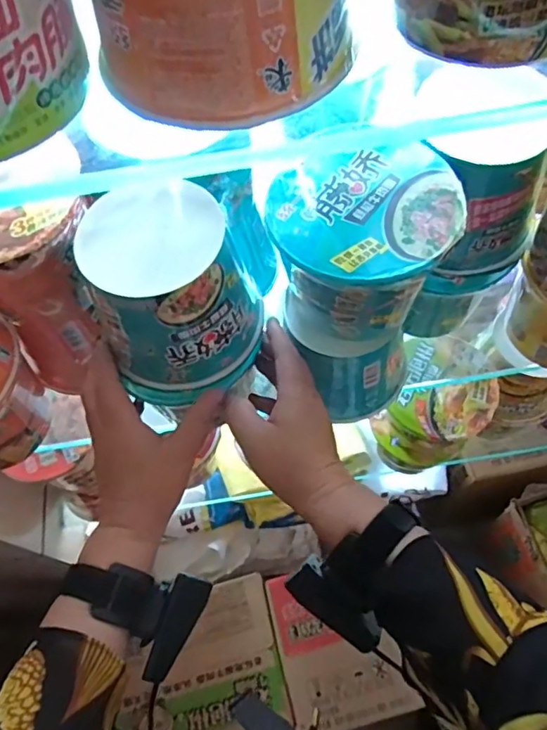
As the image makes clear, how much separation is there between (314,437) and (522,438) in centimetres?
65.7

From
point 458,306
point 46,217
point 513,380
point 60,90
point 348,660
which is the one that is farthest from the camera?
point 348,660

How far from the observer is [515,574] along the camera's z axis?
3.014 feet

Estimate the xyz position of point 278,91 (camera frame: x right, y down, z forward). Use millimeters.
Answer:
(2, -127, 252)

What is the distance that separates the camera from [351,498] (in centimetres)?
36.1

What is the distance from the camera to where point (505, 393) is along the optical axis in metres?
0.680

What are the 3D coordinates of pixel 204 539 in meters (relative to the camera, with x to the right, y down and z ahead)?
(-0.128, 0.323, 1.000)

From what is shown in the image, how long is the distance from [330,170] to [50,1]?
0.206 metres

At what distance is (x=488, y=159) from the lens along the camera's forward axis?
0.383 m

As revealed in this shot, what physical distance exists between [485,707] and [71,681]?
0.231 metres

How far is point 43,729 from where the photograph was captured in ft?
0.975

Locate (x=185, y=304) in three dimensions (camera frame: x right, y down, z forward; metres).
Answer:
(-0.058, -0.040, 0.355)

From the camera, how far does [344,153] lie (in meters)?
0.393

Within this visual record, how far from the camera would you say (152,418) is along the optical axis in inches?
19.91

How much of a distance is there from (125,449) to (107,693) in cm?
15.4

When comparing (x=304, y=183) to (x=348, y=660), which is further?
(x=348, y=660)

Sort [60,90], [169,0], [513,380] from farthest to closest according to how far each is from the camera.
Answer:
[513,380]
[60,90]
[169,0]

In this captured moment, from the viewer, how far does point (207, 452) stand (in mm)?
737

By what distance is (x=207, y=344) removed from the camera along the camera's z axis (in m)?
0.399

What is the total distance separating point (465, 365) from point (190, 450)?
0.380 m

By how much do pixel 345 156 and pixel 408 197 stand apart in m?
0.059

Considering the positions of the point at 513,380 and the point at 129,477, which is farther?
the point at 513,380

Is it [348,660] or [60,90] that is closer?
[60,90]
